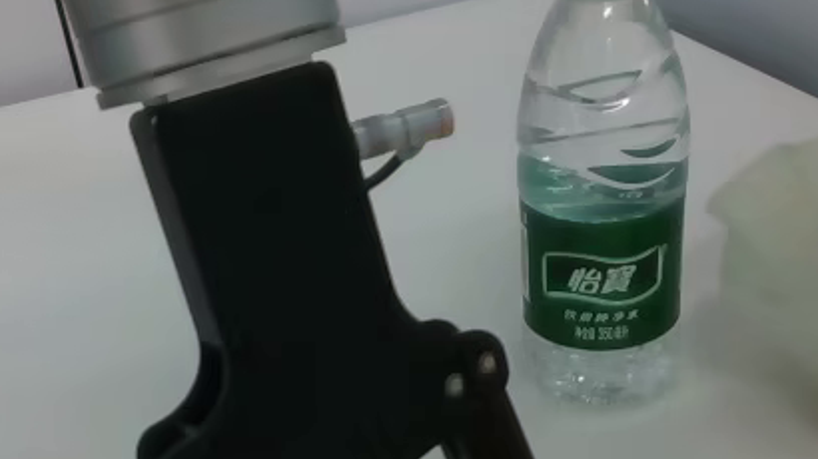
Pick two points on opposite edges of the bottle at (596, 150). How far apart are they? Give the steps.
Real size: about 5.7 cm
Edges: (519, 150), (687, 150)
Apparent size = 687 - 519 = 168 px
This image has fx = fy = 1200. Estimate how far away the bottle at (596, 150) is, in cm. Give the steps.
Depth = focal length * real size / apparent size = 1200 * 5.7 / 168 = 40.7 cm
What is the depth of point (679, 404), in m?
0.46
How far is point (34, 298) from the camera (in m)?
0.59
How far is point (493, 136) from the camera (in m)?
0.69
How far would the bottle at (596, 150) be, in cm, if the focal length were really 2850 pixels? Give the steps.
Depth = focal length * real size / apparent size = 2850 * 5.7 / 168 = 96.7 cm
